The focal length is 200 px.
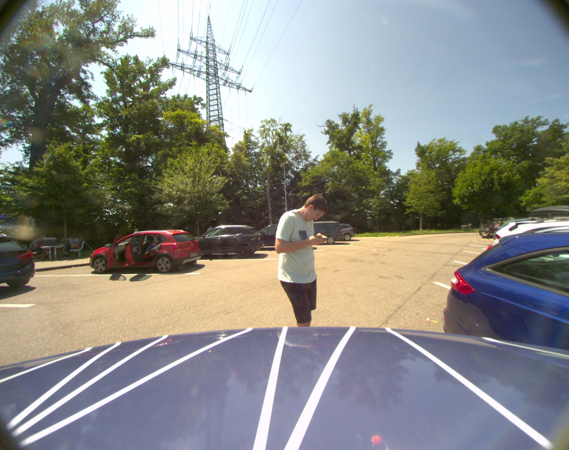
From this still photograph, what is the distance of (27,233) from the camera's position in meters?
17.7

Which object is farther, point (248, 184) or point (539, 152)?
point (539, 152)

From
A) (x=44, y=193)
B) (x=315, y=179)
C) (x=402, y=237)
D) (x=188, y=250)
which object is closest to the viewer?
(x=188, y=250)

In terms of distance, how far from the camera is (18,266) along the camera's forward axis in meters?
5.29

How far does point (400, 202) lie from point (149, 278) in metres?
38.3

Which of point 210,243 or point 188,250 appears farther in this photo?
point 210,243

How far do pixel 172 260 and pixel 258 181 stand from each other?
23663 mm

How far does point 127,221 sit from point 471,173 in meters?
39.8

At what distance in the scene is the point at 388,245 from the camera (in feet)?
46.3

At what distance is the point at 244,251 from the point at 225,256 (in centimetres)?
95

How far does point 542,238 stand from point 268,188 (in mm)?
23822

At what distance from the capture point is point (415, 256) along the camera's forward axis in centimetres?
937

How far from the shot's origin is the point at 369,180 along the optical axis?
27.9m

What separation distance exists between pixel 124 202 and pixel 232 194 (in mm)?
11691

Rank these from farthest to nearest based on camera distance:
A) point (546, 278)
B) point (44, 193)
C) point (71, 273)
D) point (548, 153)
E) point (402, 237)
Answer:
point (548, 153) → point (402, 237) → point (44, 193) → point (71, 273) → point (546, 278)

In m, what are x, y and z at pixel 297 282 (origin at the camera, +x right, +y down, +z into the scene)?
(0.11, 0.54, 1.93)

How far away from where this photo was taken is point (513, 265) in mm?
1505

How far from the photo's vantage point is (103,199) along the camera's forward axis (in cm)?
1347

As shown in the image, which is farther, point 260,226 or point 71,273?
point 260,226

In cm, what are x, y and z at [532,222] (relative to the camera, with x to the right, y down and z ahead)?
(933, -20, 755)

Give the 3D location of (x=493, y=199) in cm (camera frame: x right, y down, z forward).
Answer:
(2456, -326, 2360)

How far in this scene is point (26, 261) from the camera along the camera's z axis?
5510mm

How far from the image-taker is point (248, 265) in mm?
8470
